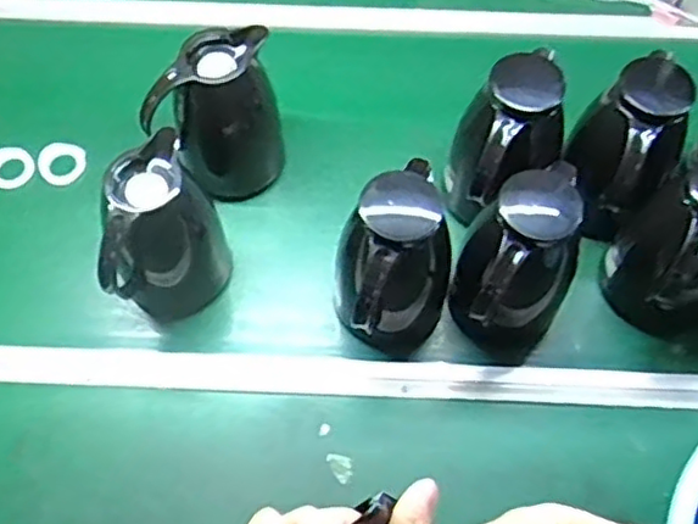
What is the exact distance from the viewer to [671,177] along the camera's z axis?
853 millimetres

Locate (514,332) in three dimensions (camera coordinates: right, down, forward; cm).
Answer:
(19.3, 8.2, 90.9)

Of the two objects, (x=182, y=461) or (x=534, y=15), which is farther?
(x=534, y=15)

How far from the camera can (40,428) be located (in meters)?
0.861

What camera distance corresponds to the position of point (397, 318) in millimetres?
887

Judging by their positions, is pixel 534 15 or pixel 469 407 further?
pixel 534 15

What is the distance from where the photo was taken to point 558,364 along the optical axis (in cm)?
93.0

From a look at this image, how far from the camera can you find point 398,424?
870 millimetres

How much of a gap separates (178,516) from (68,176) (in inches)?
18.52

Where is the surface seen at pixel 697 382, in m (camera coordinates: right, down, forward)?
(0.395, 0.136, 0.888)

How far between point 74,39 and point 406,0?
0.538 meters

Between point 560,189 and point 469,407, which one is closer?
point 560,189

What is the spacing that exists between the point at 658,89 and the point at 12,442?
0.820 meters

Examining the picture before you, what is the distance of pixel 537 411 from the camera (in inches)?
34.49

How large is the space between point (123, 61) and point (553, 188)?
633 millimetres

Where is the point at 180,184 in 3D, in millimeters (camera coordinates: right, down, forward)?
(-175, -80, 808)

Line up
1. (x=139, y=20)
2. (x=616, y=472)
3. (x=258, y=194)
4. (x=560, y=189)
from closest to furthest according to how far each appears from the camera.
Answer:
(x=560, y=189) < (x=616, y=472) < (x=258, y=194) < (x=139, y=20)

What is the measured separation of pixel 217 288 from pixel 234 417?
17.2cm

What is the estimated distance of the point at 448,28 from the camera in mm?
1159

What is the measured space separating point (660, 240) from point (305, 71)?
514 mm

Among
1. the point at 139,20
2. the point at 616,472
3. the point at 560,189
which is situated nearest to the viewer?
the point at 560,189

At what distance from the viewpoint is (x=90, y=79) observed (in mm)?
1082

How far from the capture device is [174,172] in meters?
0.801
